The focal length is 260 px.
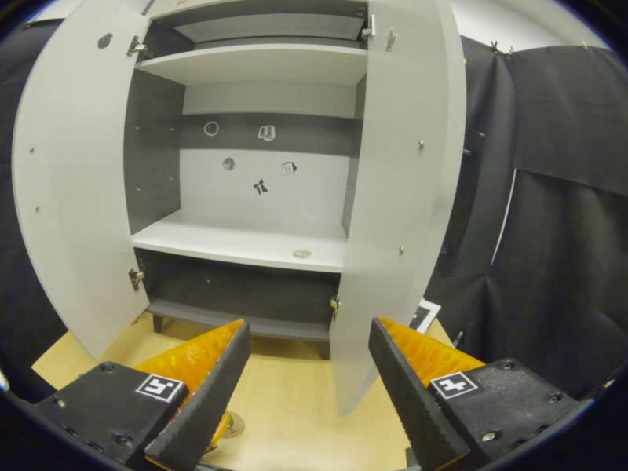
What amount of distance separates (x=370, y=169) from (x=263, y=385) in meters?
0.543

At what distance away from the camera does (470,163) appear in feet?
2.767

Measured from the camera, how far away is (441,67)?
4.77 inches

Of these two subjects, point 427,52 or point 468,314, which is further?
point 468,314

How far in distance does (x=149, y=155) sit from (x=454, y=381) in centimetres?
68.5

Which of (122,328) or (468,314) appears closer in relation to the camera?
(122,328)

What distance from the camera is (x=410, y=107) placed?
0.190m

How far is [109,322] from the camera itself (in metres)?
0.390

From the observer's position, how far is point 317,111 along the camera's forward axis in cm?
59.9

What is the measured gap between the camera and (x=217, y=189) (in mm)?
692

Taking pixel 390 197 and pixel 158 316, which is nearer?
pixel 390 197

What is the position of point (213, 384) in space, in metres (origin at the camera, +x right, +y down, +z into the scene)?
(-0.040, 0.071, 0.081)

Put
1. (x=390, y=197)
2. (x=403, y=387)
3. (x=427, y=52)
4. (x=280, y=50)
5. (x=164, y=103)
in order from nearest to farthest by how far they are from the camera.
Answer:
(x=403, y=387), (x=427, y=52), (x=390, y=197), (x=280, y=50), (x=164, y=103)

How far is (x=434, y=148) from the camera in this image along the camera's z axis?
15.5 centimetres

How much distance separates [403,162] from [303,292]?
1.917 feet

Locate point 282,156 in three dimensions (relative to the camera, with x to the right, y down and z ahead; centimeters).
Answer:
(-8.4, -24.4, 65.4)

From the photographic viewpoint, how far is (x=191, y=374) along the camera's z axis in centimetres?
8.3

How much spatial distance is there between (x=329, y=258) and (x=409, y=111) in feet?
1.211

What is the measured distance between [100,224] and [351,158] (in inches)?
24.13

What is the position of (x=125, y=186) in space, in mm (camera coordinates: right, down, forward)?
(-411, -119, 429)

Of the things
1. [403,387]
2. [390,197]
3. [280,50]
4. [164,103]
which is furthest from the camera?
[164,103]

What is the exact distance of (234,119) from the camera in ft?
1.994

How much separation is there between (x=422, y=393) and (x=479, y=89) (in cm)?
120.2
